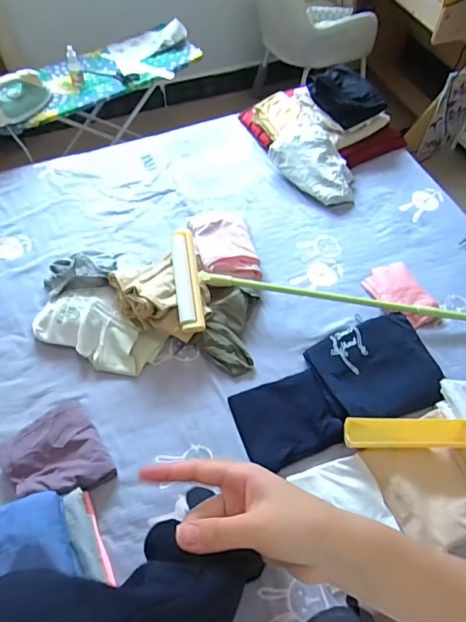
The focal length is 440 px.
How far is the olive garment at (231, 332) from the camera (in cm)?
112.2
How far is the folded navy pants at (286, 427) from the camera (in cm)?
100.7
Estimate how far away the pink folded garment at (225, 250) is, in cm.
125.3
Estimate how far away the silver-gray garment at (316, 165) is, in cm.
139.0
